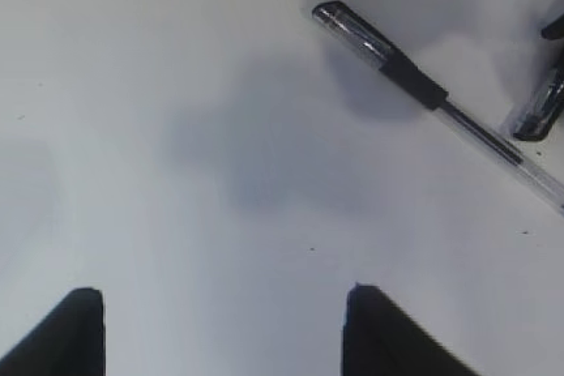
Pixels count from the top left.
Q: I want to know the distance between the gripper fingertips and the pen at (x=336, y=16). [centimeters]
A: It measures 19.3cm.
